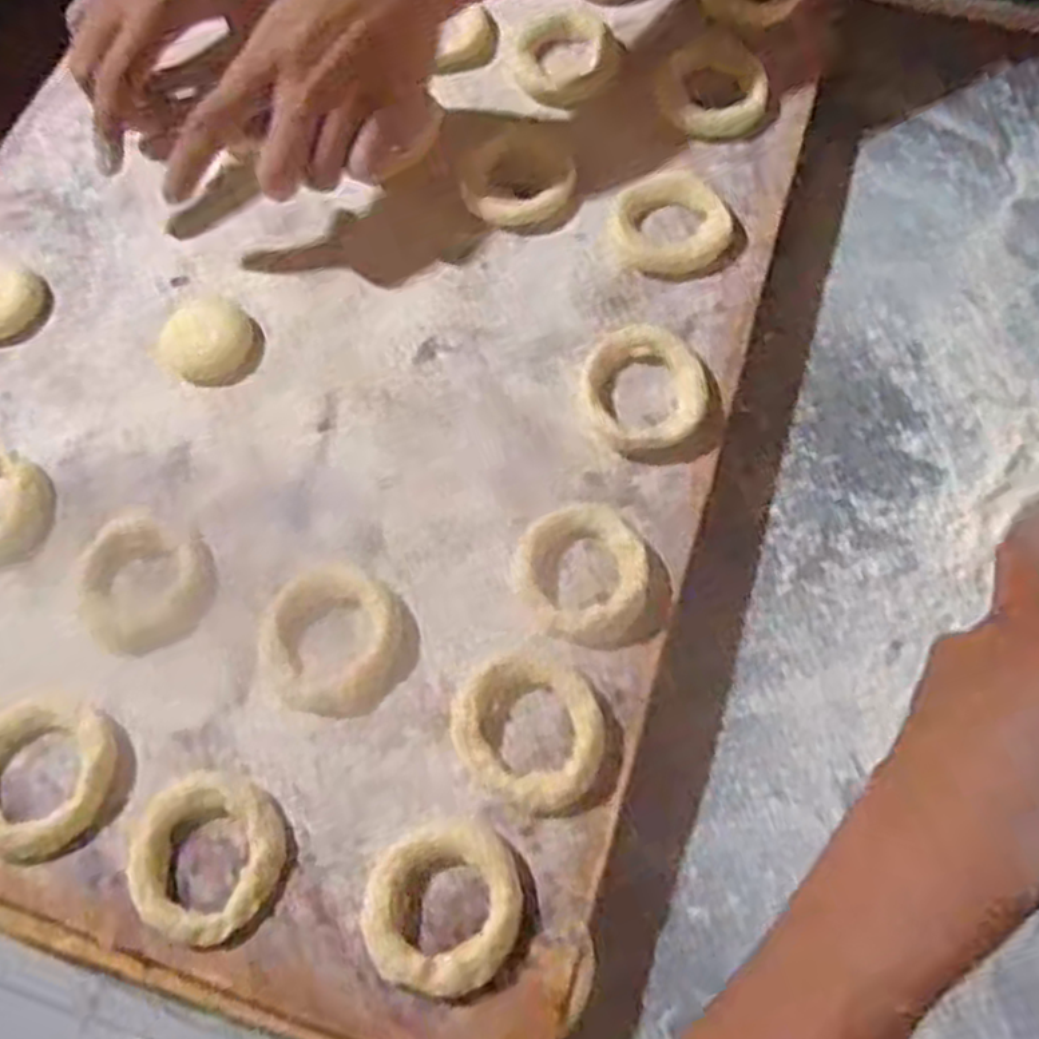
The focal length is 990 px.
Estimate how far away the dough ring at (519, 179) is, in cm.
51.7
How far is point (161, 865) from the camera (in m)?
0.378
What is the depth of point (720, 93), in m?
0.527
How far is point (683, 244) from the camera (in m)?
0.501
